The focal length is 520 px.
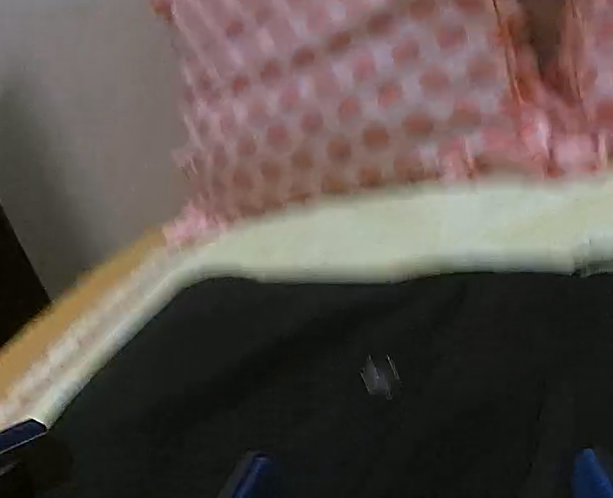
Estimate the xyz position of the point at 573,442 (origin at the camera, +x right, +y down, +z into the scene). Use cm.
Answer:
(7.1, 5.2, 11.9)

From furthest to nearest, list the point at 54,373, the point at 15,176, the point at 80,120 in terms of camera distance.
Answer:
1. the point at 15,176
2. the point at 80,120
3. the point at 54,373

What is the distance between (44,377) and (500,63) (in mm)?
491

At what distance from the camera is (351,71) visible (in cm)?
47.1

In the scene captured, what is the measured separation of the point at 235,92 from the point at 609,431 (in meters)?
0.51

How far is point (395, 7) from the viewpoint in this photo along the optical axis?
1.435 feet

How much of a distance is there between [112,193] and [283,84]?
0.53 m

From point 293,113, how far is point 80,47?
1.759 feet

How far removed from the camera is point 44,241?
43.43 inches

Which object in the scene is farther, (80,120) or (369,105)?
(80,120)

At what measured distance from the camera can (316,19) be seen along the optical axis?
48.0 centimetres

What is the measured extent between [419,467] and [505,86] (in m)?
0.37

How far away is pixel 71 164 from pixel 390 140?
727mm

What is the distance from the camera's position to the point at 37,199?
1.05 metres

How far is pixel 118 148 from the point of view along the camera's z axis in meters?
0.86

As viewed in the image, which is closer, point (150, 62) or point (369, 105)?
point (369, 105)

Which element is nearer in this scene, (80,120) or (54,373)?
(54,373)

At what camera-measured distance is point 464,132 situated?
0.43 meters

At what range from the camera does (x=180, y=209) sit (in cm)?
84.6

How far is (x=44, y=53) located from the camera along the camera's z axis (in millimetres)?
851

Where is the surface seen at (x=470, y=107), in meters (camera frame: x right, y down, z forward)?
(0.136, -0.126, 0.423)

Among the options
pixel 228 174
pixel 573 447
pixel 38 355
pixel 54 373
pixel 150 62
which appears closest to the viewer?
pixel 573 447

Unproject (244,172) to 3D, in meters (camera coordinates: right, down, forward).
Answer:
(-0.070, -0.084, 0.566)
